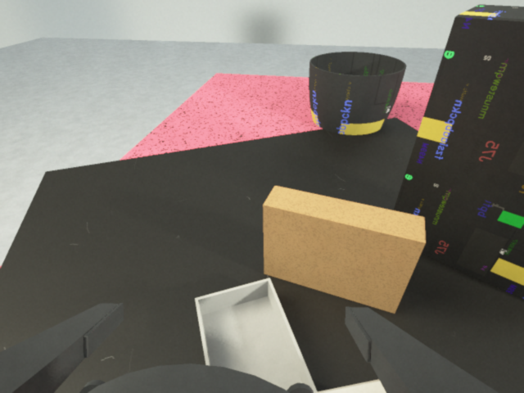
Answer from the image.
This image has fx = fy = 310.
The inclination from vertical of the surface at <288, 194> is 90 degrees.
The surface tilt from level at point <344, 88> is 88 degrees.
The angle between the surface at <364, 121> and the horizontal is 78 degrees.
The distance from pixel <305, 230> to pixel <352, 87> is 219 millimeters.
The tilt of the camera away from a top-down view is 53 degrees.
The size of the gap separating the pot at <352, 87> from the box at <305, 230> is 199 millimeters.
